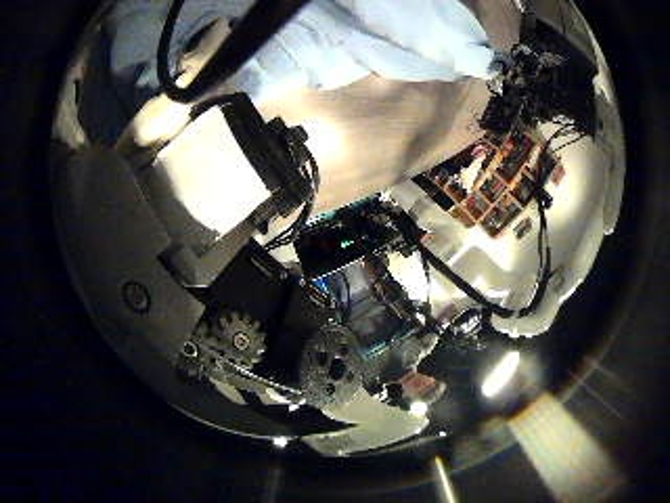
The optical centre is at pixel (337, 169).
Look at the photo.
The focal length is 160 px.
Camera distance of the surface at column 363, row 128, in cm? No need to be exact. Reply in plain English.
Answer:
The surface at column 363, row 128 sits 23 centimetres from the camera.
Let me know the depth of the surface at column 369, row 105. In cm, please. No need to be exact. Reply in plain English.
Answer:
The surface at column 369, row 105 has a depth from the camera of 21 centimetres.
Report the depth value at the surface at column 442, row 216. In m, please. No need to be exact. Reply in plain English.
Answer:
The surface at column 442, row 216 appears at a camera distance of 0.41 metres.
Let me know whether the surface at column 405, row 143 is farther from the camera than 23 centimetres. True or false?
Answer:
true
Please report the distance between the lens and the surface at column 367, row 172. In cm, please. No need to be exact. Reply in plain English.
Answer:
Along the camera's viewing axis, the surface at column 367, row 172 is 30 centimetres out.
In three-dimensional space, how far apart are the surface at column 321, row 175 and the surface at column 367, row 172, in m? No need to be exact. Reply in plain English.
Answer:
Straight-line distance, the surface at column 321, row 175 to the surface at column 367, row 172: 0.10 metres.
